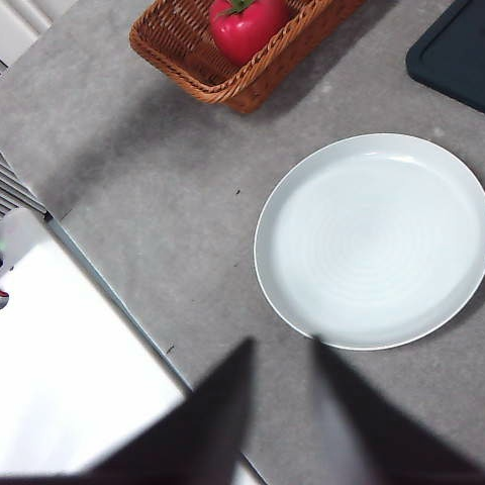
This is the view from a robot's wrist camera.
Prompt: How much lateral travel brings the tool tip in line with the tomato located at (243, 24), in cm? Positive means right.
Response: -3.6

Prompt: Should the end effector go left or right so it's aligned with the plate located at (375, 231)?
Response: right

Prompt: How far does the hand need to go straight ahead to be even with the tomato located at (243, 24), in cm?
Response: 38.1

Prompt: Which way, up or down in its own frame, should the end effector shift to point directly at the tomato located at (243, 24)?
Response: up

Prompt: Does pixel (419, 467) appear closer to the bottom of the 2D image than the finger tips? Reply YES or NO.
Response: YES

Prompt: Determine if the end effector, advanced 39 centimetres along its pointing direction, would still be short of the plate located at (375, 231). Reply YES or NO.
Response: NO

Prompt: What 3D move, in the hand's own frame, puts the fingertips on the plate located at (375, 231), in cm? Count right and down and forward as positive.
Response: [7.6, 5.4, 24.3]

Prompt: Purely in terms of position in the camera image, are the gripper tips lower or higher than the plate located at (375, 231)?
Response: lower

